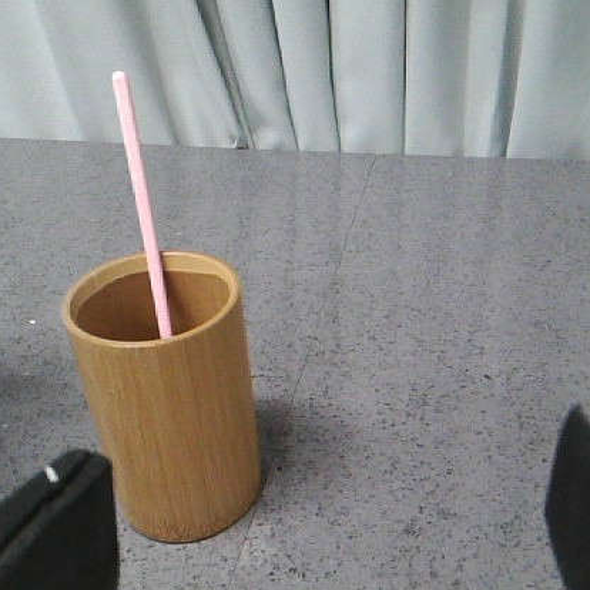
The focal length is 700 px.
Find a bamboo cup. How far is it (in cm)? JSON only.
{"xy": [170, 401], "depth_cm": 31.4}
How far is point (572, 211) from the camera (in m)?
0.646
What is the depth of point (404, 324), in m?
0.517
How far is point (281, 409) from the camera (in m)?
0.448
